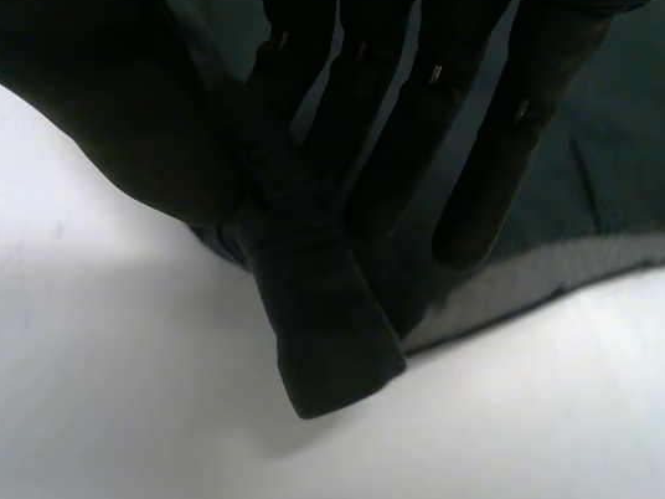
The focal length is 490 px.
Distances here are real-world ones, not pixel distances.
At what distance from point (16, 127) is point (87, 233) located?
0.209 ft

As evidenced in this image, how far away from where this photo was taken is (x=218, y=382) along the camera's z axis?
19.4 centimetres

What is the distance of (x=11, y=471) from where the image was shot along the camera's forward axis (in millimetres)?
169

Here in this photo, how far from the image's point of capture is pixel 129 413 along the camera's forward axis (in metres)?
0.184

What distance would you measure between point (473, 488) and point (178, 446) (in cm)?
12.3

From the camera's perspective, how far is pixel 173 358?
0.194 metres

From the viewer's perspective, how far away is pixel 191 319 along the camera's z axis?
201 millimetres

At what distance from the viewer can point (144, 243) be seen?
20.8 centimetres

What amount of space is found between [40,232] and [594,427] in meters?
0.263

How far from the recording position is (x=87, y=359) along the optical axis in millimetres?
187

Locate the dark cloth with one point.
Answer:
(320, 322)

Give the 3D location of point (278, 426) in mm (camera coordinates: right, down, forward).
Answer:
(-22, 71, 194)

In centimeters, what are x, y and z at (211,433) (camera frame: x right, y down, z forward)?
(-4.7, 7.2, 18.8)

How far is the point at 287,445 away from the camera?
7.59 inches

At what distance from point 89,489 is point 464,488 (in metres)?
0.148
